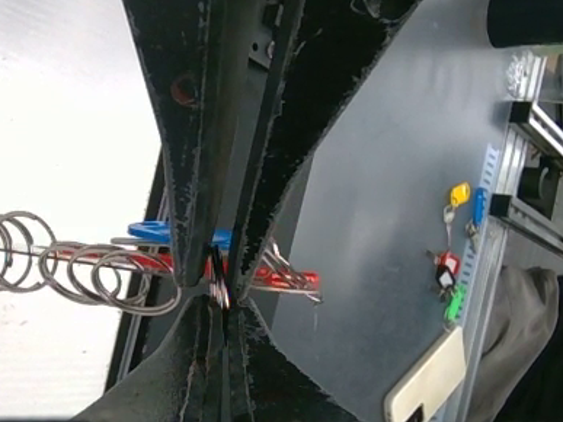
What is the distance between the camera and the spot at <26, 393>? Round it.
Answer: Roughly 0.37 m from the viewpoint.
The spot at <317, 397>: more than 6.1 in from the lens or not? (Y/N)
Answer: N.
